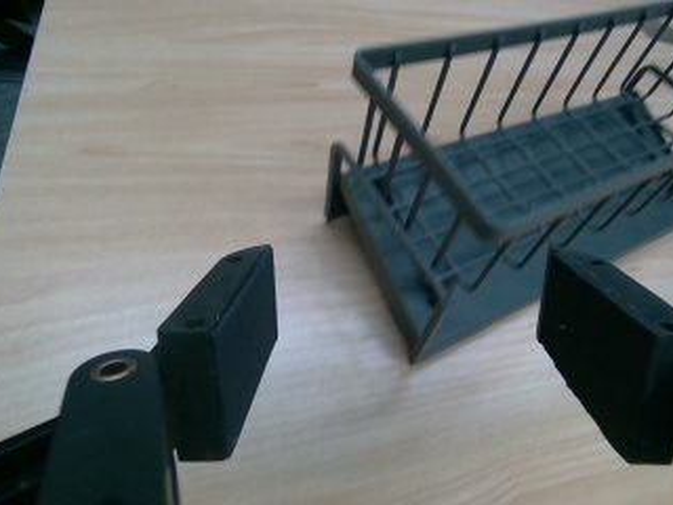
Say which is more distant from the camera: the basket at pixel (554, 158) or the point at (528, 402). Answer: basket at pixel (554, 158)
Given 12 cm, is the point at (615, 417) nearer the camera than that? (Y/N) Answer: Y.
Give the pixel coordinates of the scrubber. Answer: Not in the image.
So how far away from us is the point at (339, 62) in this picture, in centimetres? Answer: 34.2
